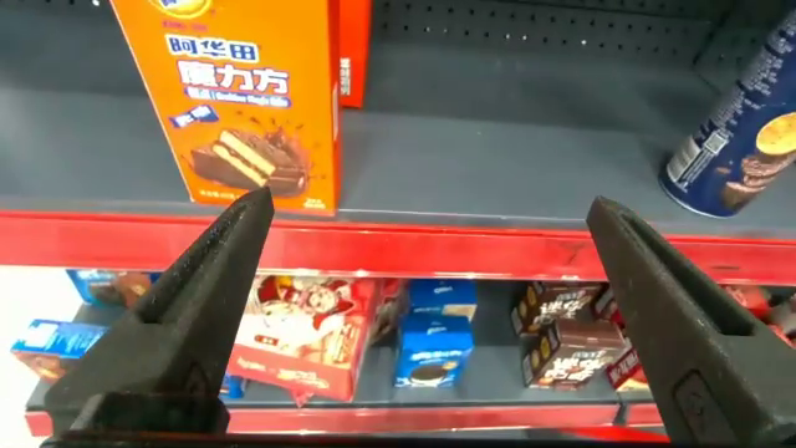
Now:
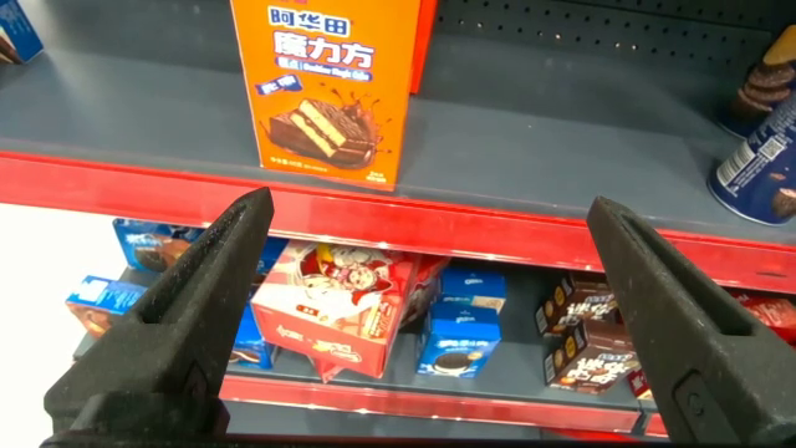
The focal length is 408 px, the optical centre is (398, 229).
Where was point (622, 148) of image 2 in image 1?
[573, 149]
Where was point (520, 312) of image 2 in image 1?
[495, 314]
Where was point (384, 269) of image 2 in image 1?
[346, 288]
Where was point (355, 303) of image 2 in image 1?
[316, 327]
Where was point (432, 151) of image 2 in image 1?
[375, 168]
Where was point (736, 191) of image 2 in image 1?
[686, 186]
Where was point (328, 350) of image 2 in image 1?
[293, 378]
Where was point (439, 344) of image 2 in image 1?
[412, 357]
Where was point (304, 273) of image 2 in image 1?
[261, 300]
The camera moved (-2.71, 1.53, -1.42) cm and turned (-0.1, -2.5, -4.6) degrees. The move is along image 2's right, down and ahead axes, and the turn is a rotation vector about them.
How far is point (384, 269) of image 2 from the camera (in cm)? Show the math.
In image 1: (346, 288)
Lens distortion: small
Without the rotation = (346, 288) rotated by (0.1, 2.5, 4.6) degrees = (359, 283)
Shift in x = 359 - 384 = -25 px
Pixels from centre = 359 - 398 = -39 px
Depth = (focal length * move right - pixels from centre * move ahead) / shift = (408 * (-2.71) - (-39) * (-1.42)) / (-25) = (-1105.68 - 55.38) / (-25) = -1161.06 / (-25) = 46.4 cm
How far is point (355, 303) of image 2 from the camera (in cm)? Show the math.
In image 1: (316, 327)
Lens distortion: small
Without the rotation = (316, 327) rotated by (0.1, 2.5, 4.6) degrees = (327, 319)
Shift in x = 327 - 355 = -28 px
Pixels from centre = 327 - 398 = -71 px
Depth = (focal length * move right - pixels from centre * move ahead) / shift = (408 * (-2.71) - (-71) * (-1.42)) / (-28) = (-1105.68 - 100.82) / (-28) = -1206.5 / (-28) = 43.1 cm
